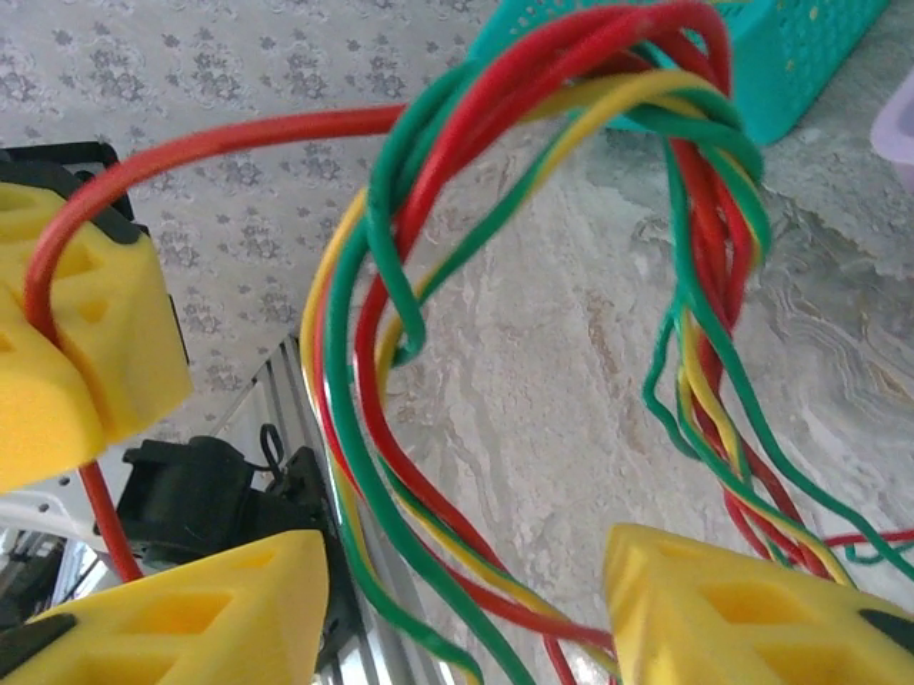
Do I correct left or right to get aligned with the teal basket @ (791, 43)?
right
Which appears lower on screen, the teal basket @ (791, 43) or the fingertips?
the fingertips
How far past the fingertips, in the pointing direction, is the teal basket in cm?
24.1 centimeters
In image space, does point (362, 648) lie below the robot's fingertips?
yes
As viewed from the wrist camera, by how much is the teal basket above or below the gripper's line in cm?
9.0 centimeters up
